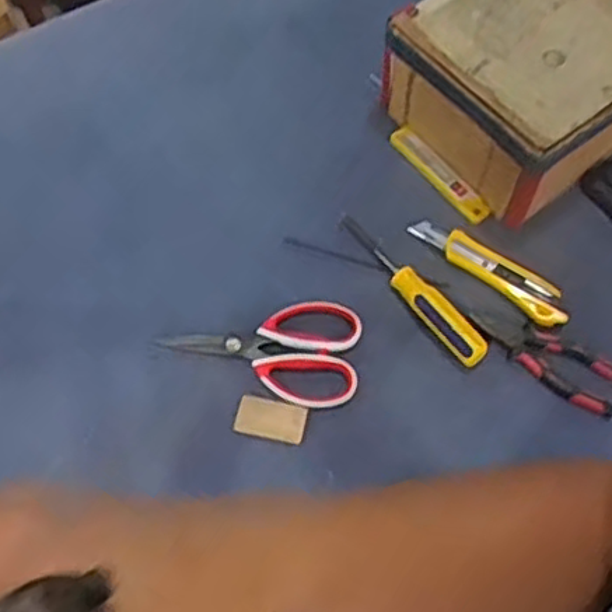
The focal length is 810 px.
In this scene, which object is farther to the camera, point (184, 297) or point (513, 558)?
point (184, 297)

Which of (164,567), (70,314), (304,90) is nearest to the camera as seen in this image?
(164,567)

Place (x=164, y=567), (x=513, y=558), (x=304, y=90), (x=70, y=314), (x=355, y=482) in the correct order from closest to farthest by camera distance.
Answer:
(x=164, y=567) → (x=513, y=558) → (x=355, y=482) → (x=70, y=314) → (x=304, y=90)

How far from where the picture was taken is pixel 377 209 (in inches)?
32.29

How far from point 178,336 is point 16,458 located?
0.18 m

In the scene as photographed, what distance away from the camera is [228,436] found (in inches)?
29.03

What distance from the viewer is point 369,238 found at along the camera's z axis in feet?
2.69

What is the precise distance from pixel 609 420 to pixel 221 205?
436 mm

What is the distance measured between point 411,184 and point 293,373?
239 millimetres

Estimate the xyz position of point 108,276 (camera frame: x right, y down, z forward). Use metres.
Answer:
(-0.195, -0.029, 0.816)

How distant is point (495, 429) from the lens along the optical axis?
714 mm

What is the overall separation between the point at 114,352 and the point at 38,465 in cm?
12.3

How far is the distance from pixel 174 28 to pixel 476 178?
1.252 ft

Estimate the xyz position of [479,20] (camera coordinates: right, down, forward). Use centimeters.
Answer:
(17.3, -28.5, 79.8)

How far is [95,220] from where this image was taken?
85.1 cm

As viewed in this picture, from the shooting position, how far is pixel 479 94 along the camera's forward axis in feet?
2.44

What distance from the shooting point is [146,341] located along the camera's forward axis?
787 millimetres

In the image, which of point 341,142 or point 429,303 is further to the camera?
point 341,142

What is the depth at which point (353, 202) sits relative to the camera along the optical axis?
828 millimetres

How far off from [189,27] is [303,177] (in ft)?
0.80

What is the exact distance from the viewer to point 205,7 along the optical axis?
96.9 cm

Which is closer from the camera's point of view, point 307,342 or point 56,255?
point 307,342

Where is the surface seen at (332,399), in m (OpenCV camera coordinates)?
(0.024, 0.086, 0.741)
